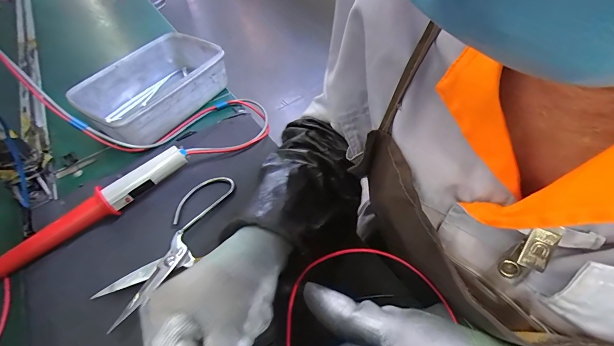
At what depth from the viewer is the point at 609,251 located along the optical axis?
5.29 inches

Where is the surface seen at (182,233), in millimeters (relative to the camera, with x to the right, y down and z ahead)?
(-150, 73, 376)

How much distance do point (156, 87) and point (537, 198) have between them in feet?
2.034

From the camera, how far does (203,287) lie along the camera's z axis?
190 mm

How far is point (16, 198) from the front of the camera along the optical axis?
43.6 cm

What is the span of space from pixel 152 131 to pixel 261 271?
1.192 ft

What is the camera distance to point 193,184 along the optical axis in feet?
1.391

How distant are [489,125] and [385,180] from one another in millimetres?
80

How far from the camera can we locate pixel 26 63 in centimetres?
70.4

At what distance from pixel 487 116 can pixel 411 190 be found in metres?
0.059

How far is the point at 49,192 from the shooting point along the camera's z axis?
436mm

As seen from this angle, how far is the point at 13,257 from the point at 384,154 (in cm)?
42.2

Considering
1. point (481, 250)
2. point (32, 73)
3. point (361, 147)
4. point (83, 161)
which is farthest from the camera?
point (32, 73)

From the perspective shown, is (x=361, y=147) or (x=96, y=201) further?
(x=96, y=201)

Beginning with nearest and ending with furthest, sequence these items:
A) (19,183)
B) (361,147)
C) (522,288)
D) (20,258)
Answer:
1. (522,288)
2. (361,147)
3. (20,258)
4. (19,183)

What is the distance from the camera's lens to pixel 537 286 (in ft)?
0.508

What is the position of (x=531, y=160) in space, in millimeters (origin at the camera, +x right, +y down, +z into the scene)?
(122, -7, 170)

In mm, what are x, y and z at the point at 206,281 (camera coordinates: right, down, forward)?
(-62, 67, 193)

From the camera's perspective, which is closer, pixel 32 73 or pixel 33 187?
pixel 33 187

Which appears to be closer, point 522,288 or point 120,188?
point 522,288

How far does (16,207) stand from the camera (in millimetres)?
441

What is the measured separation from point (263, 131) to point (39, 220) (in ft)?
1.054

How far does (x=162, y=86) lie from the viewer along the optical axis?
596 mm
